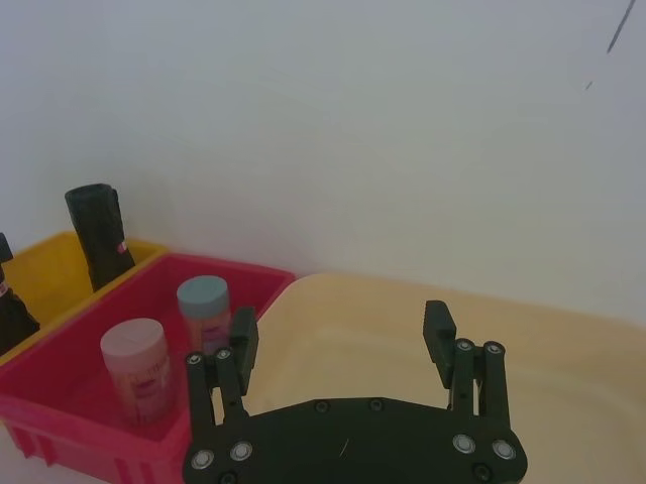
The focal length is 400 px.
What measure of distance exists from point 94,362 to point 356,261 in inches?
11.31

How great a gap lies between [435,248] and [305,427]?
1.052 ft

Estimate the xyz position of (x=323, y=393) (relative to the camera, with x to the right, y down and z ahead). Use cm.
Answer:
(-0.1, 14.7, 38.2)

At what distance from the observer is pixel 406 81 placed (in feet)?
1.134

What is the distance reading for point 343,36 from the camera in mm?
347

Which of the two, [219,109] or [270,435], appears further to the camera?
[219,109]

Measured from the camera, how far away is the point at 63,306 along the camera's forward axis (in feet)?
1.656

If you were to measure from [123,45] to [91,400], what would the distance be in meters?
0.367

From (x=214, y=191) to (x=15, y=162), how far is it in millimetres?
319

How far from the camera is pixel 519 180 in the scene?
348mm

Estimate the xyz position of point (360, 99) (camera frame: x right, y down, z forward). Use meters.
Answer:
(0.033, -0.132, 0.366)

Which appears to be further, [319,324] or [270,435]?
[319,324]

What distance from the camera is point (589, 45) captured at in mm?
289

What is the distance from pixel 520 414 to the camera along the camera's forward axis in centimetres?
35.3

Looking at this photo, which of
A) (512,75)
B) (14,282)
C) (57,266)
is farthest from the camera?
(57,266)

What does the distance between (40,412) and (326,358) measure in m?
0.247

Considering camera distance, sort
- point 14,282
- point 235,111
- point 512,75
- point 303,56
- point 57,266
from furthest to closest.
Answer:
1. point 57,266
2. point 14,282
3. point 235,111
4. point 303,56
5. point 512,75

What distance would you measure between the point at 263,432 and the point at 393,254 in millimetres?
329

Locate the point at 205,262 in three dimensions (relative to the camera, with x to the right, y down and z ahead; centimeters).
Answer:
(-14.3, 2.5, 47.4)

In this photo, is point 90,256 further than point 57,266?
No

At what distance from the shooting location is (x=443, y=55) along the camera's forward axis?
0.326 m

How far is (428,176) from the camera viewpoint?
0.376 m

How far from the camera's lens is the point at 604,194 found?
0.328 m
